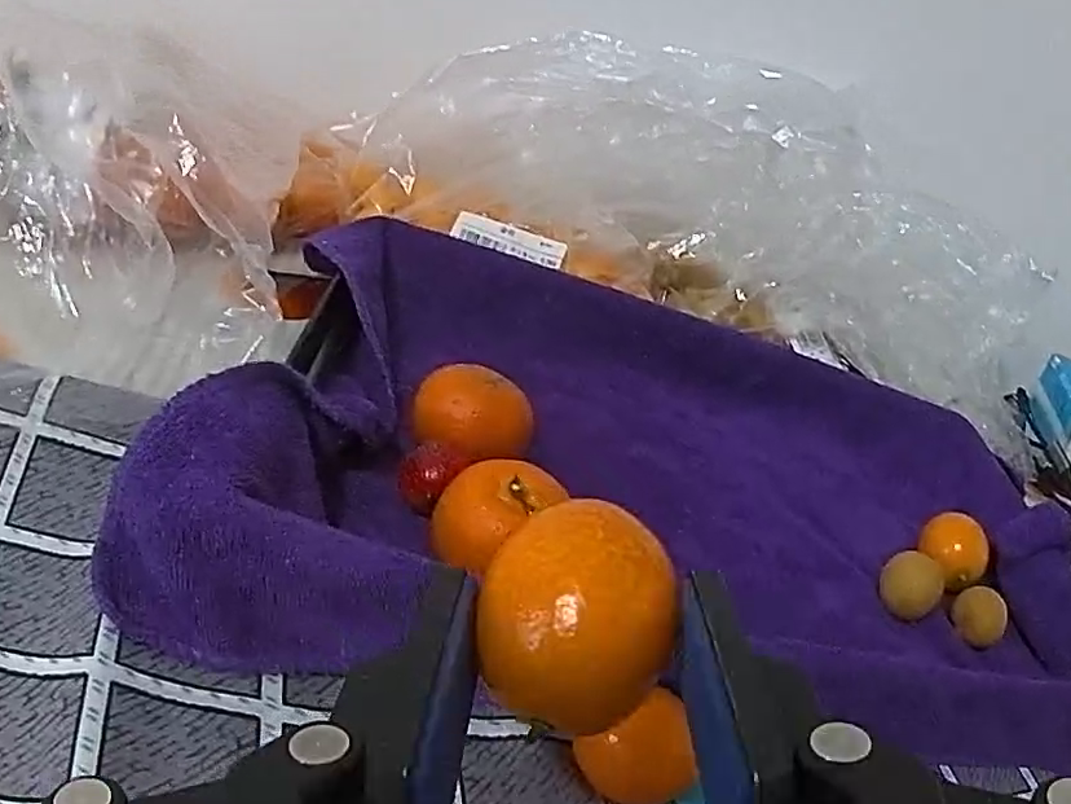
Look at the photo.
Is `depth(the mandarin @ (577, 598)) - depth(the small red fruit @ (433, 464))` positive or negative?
negative
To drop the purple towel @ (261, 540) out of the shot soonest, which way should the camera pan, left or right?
right
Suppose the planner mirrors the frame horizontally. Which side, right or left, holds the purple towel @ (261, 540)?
right
